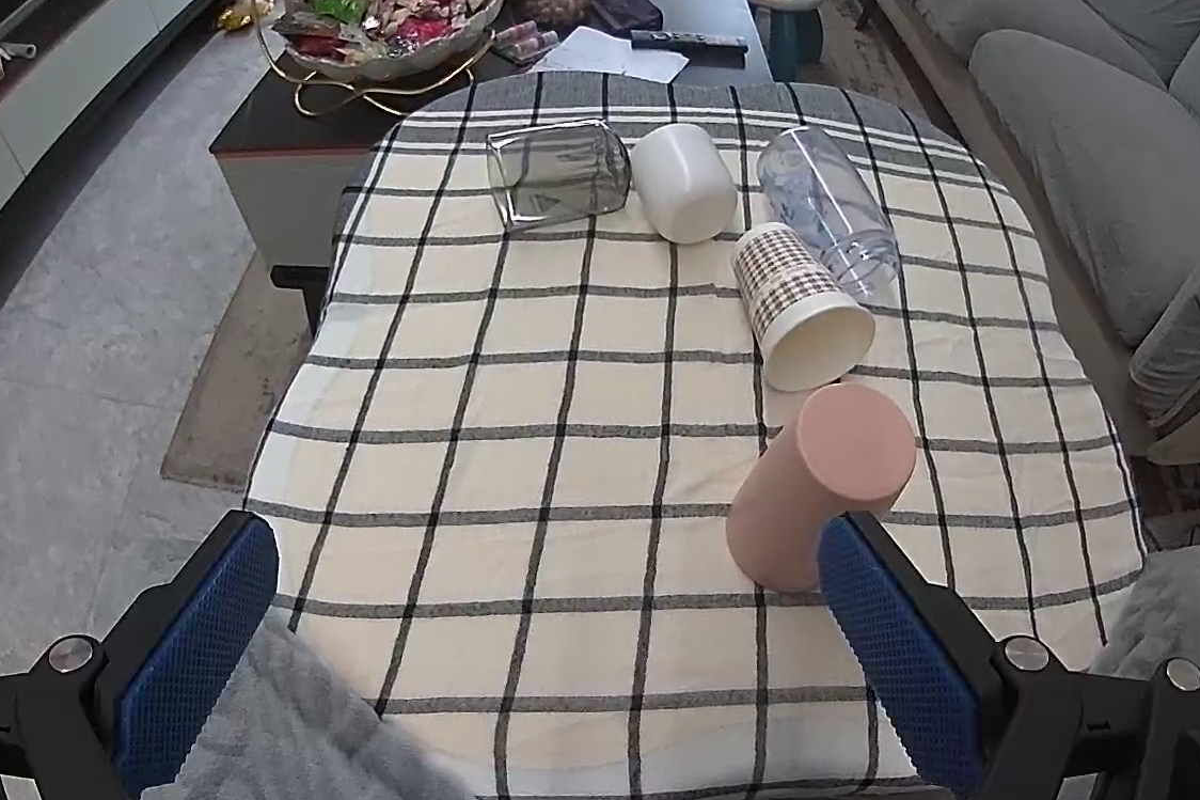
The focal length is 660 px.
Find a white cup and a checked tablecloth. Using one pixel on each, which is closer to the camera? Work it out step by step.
White cup: pixel (684, 199), depth ≈ 42.8 cm
Checked tablecloth: pixel (535, 416), depth ≈ 38.7 cm
Comparison: 38.7 < 42.8
Closer: checked tablecloth
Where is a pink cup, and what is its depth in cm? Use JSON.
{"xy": [818, 485], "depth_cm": 24.4}
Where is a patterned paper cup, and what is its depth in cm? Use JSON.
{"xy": [801, 309], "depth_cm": 35.0}
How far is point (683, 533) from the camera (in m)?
0.338
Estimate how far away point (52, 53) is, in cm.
113.7
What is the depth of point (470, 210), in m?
0.492
